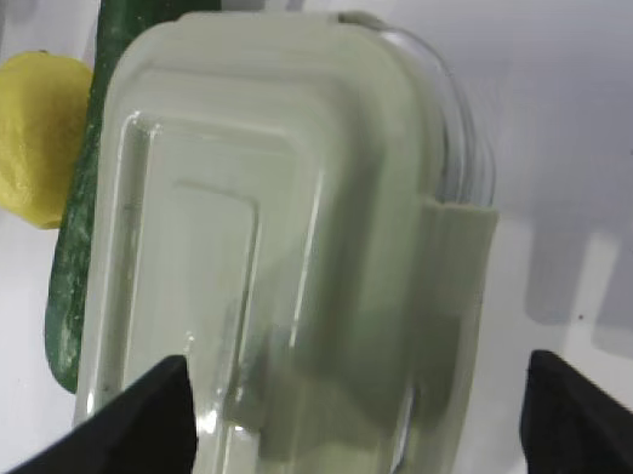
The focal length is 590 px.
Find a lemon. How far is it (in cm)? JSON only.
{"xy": [38, 91], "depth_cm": 22.7}
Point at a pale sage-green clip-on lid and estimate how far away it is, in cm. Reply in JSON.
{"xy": [289, 241], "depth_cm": 11.0}
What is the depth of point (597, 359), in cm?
13.6
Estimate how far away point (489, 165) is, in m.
0.150
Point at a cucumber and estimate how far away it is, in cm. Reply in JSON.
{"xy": [124, 18], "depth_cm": 18.1}
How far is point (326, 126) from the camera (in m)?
0.102
